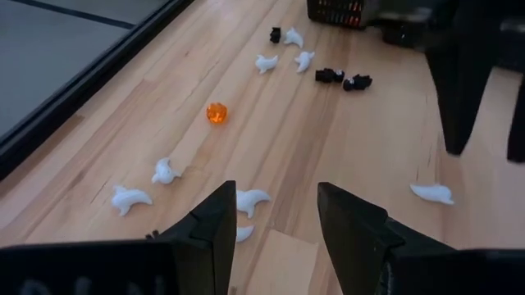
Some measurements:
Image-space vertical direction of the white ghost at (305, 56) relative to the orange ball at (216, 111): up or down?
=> up
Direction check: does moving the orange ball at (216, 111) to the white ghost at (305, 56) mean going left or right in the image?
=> right
